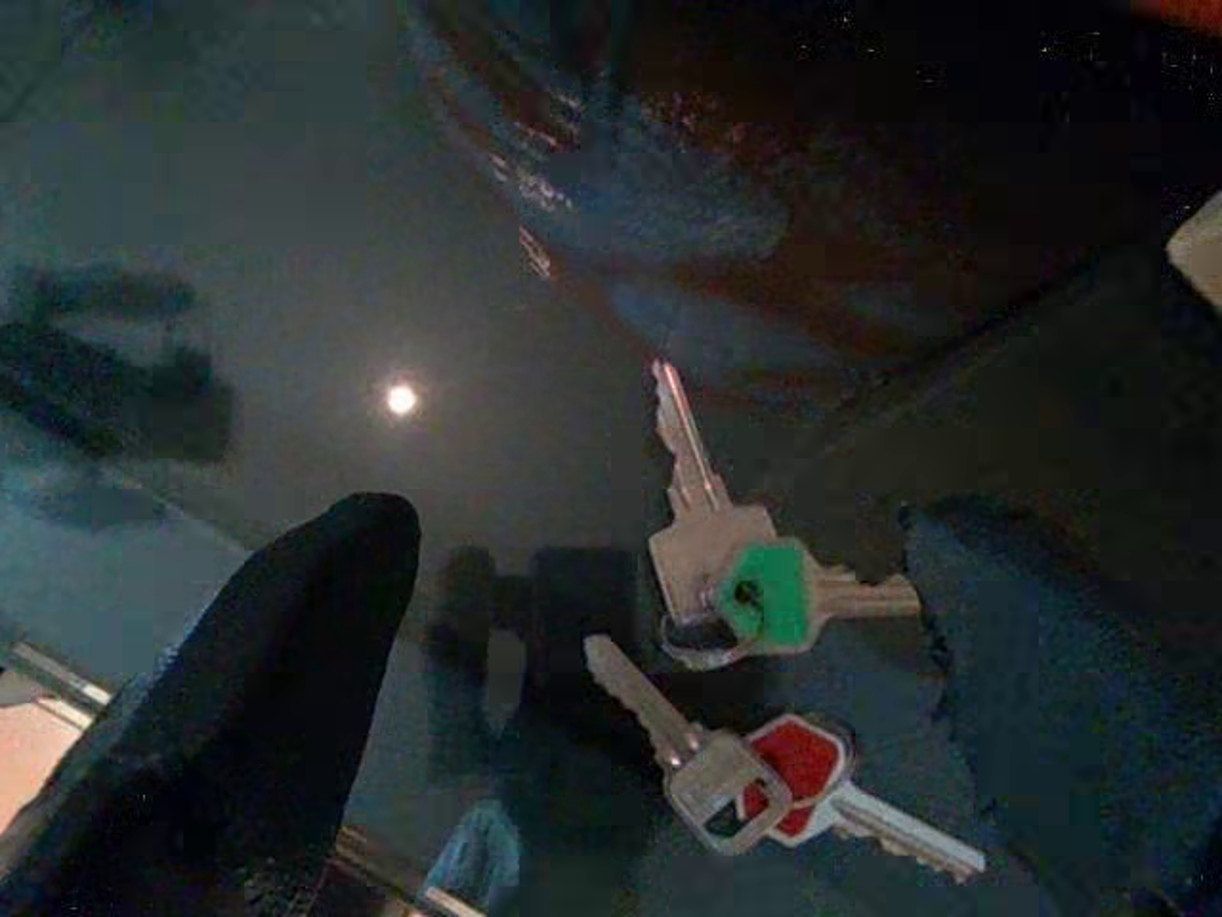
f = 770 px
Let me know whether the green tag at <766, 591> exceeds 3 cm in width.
no
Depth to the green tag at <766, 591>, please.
13 cm
